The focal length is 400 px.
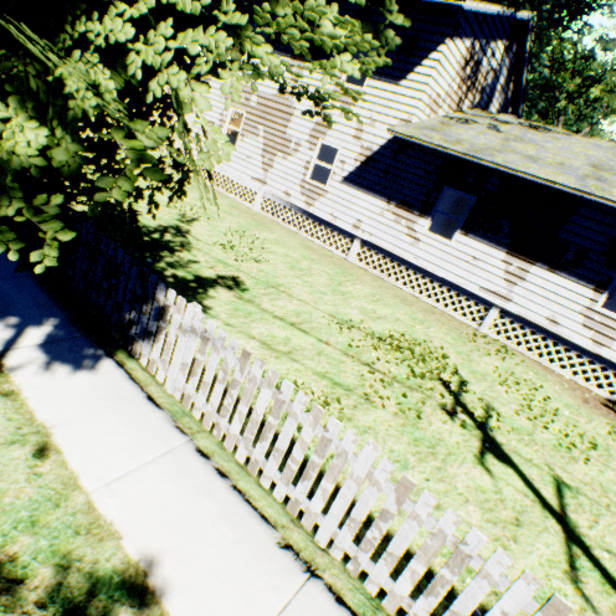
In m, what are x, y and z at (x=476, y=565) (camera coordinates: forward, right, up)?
(3.23, 1.27, -1.96)

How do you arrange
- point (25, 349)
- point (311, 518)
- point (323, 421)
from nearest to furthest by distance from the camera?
point (311, 518) < point (25, 349) < point (323, 421)

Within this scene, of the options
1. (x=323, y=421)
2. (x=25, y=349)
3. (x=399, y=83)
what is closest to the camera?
(x=25, y=349)

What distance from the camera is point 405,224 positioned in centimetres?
1341

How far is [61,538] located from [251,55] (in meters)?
3.68

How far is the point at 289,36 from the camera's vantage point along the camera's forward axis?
1.80m

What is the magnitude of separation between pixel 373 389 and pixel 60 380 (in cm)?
485

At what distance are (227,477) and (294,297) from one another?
5.85 meters

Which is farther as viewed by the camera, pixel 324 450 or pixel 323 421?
pixel 323 421

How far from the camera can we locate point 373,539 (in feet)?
12.0

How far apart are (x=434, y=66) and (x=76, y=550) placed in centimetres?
1429

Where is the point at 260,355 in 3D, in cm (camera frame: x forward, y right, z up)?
(671, -82, -79)

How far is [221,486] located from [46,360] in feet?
8.54

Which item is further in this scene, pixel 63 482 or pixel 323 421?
pixel 323 421

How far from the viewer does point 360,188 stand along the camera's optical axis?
14.1 metres

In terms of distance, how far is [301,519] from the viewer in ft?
13.8

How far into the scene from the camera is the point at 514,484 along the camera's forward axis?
245 inches

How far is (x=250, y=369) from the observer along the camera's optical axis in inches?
167

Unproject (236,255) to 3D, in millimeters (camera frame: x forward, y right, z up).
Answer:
(10721, -1980, 1467)

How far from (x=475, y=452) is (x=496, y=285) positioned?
7.03m

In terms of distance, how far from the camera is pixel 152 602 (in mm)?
2945

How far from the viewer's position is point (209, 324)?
14.6 ft

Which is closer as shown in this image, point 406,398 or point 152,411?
point 152,411
